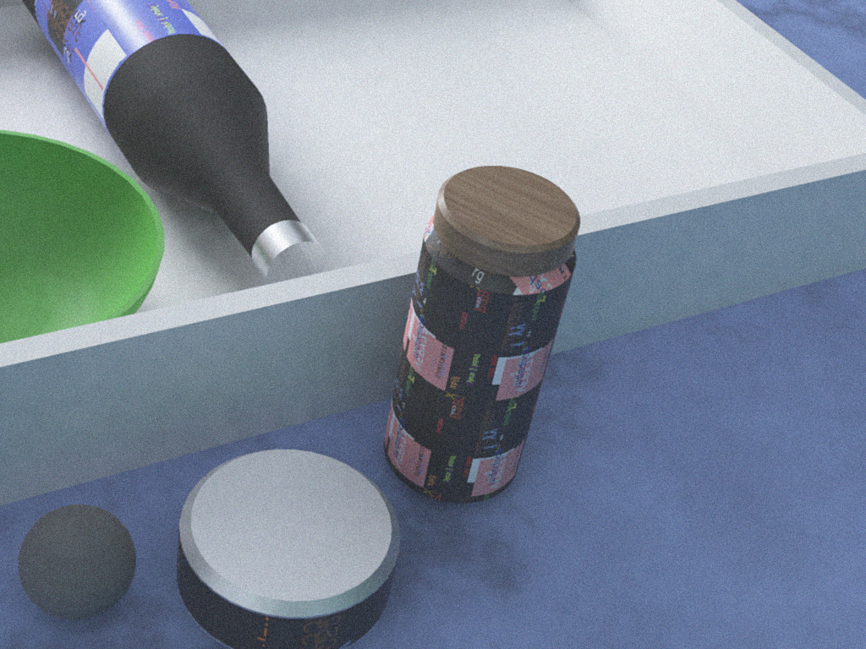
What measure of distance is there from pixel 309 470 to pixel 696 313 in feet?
0.87

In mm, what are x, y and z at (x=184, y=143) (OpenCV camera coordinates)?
(-120, -88, 686)

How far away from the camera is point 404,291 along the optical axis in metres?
0.61

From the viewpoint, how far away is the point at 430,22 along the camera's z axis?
935mm

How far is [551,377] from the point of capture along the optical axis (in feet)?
2.25

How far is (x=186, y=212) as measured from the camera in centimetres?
73.4

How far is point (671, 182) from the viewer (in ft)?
2.73

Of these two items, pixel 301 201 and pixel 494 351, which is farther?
pixel 301 201

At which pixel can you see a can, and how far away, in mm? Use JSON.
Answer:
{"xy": [287, 552], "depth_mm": 530}

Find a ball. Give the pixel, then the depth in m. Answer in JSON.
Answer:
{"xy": [77, 562], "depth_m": 0.508}

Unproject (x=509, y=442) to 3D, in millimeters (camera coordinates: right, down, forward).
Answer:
(32, 49, 589)

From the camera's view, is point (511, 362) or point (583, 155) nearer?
point (511, 362)

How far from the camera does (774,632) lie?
0.58 meters

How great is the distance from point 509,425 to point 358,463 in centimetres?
7.8

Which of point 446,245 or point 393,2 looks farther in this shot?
point 393,2

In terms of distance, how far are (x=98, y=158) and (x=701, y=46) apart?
399 millimetres

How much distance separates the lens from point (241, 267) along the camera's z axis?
70.7 centimetres

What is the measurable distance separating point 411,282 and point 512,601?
0.465ft

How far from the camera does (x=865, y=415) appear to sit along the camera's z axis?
2.299 feet
